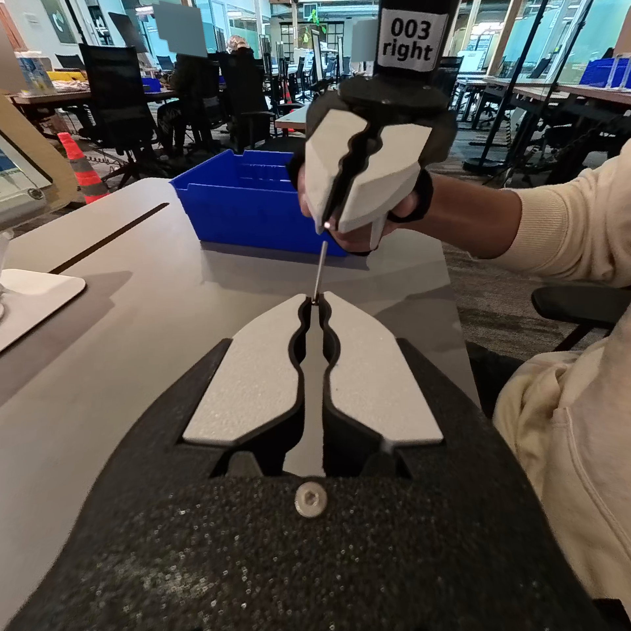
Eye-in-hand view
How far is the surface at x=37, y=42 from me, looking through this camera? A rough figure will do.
438 cm
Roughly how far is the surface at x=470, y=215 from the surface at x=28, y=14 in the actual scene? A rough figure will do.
771 cm
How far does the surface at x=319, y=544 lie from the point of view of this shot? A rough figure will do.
4 cm
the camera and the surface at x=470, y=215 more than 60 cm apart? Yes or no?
No
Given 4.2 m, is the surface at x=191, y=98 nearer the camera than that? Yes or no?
Yes
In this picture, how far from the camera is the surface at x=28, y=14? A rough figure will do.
420 cm
